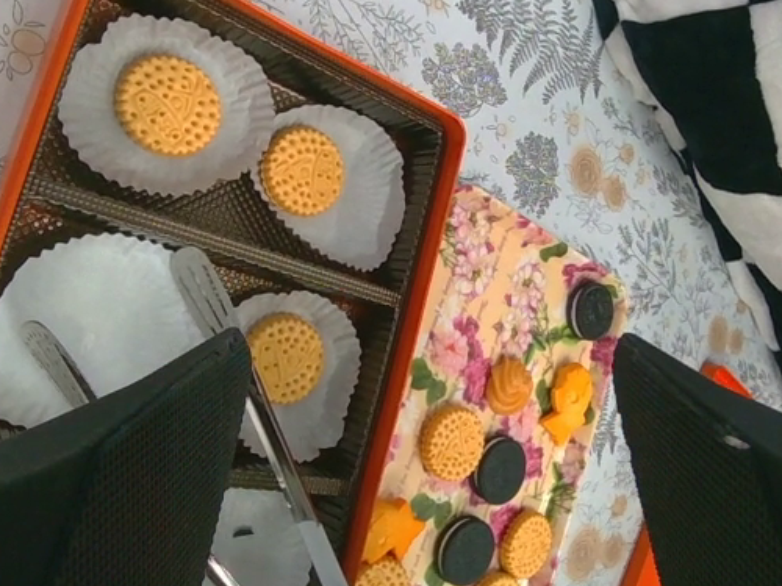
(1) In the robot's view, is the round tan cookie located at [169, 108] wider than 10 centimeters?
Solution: no
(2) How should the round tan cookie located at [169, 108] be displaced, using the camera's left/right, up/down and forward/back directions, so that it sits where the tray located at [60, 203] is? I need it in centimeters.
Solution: 2.6 centimeters left; 4.9 centimeters down; 4.6 centimeters back
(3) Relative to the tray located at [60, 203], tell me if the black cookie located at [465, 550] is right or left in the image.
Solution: right
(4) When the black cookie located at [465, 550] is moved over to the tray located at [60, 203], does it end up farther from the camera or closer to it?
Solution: closer
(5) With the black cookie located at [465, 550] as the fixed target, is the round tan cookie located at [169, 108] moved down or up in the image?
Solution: down
